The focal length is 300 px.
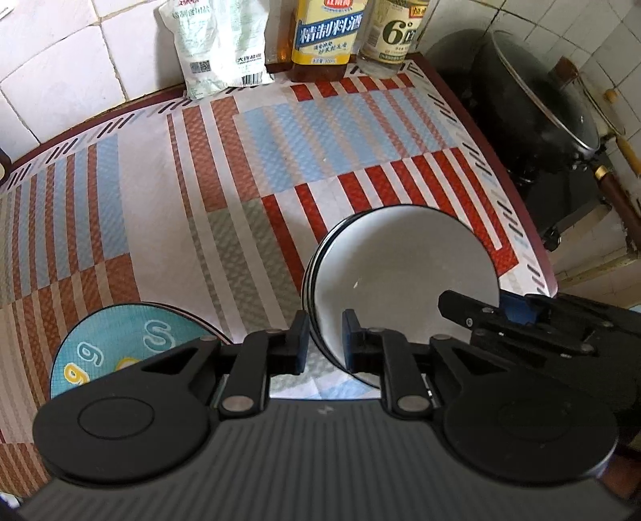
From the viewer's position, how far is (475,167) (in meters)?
0.348

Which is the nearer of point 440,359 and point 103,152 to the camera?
point 440,359

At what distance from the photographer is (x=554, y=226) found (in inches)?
16.87

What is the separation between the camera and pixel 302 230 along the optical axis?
0.276 metres

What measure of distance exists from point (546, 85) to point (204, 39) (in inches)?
18.51

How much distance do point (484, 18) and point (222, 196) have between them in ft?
1.748

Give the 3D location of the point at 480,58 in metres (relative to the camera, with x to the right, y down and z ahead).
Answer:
(0.244, -0.294, 0.345)

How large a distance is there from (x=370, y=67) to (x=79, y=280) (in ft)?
1.421

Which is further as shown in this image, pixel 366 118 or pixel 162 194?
pixel 366 118

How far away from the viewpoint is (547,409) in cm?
4.6

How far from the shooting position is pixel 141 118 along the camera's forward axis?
0.932 feet

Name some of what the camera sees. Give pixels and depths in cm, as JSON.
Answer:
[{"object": "black lidded pot", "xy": [540, 104], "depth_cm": 27.7}, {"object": "mat", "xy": [200, 200], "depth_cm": 26.7}, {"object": "white bag", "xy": [216, 43], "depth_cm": 24.8}]

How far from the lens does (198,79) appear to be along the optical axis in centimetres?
27.3

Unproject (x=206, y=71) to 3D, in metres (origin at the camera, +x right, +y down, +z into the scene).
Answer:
(-0.127, -0.193, 0.266)

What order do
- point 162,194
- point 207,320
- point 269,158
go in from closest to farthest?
point 207,320 < point 162,194 < point 269,158

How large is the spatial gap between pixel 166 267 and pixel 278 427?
0.761 ft

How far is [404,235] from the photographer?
0.172 metres

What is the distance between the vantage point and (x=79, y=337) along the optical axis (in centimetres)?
17.0
